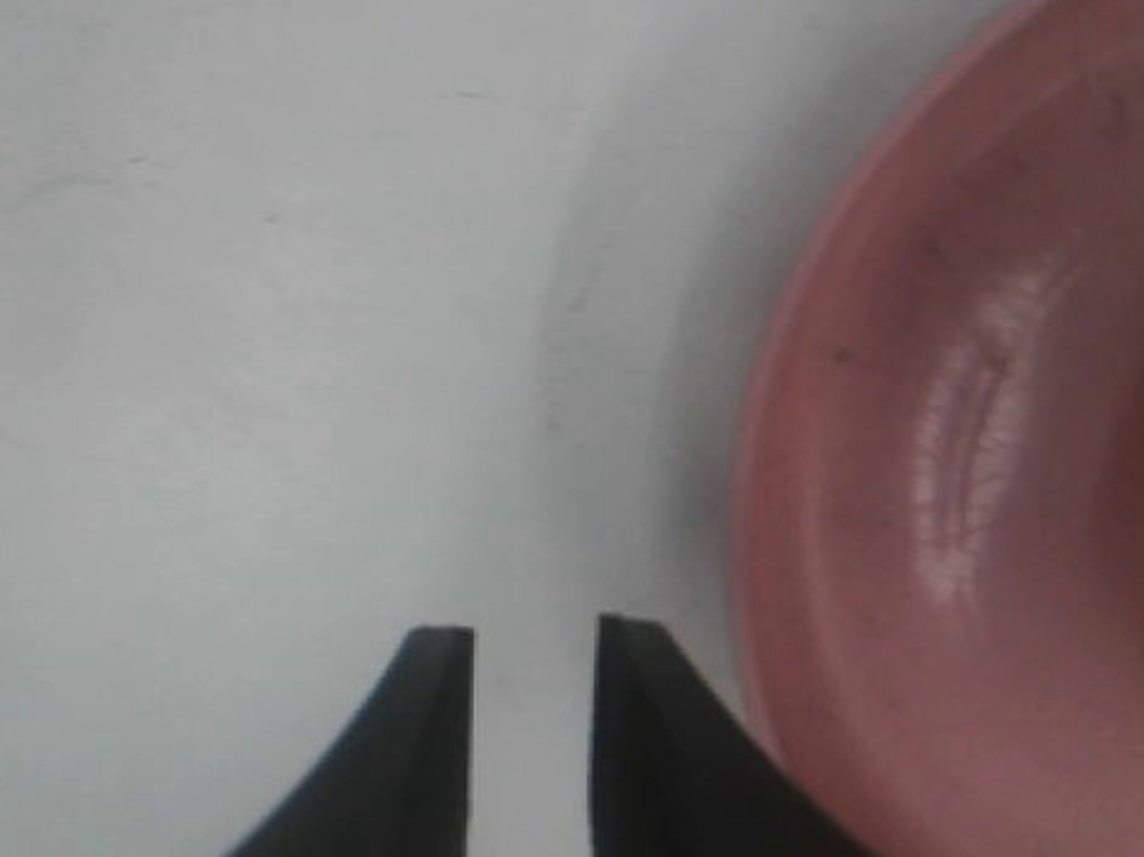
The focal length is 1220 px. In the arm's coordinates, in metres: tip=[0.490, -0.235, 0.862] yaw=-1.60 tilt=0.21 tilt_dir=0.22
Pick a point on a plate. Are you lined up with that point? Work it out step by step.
Plate: pixel (968, 472)
Where the gripper would land: (547, 469)
Offset right in the image ≈ 0.077 m
Offset up in the image ≈ 0.001 m
Image right, in the arm's axes = (cos(yaw), sin(yaw)) = (cos(-1.60), sin(-1.60)) = (-0.029, -1.000)
Image up, in the arm's axes = (-sin(yaw), cos(yaw)) = (1.000, -0.029)
Move = offset right × image right + offset up × image up = 0.077 × (-0.029, -1.000) + 0.001 × (1.000, -0.029) = (-0.001, -0.077) m
New position = tip + move = (0.490, -0.235) + (-0.001, -0.077) = (0.489, -0.312) m
Length of the move = √((-0.001)² + (-0.077)²) = 0.077 m
Lined up (within 0.02 m)? 0.077 ≥ 0.02, so no
